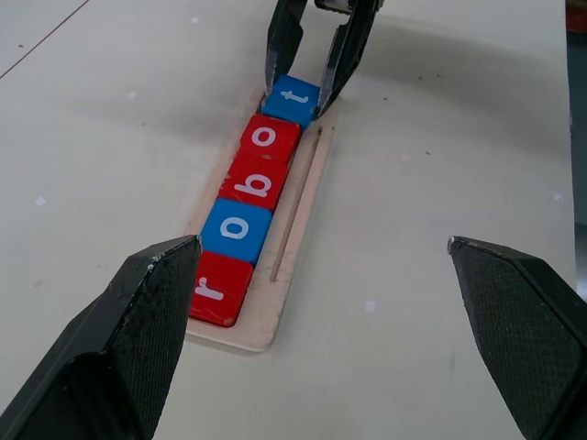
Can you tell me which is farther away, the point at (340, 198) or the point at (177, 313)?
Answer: the point at (340, 198)
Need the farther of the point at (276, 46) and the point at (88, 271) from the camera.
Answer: the point at (276, 46)
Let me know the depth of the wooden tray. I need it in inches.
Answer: around 7.5 inches
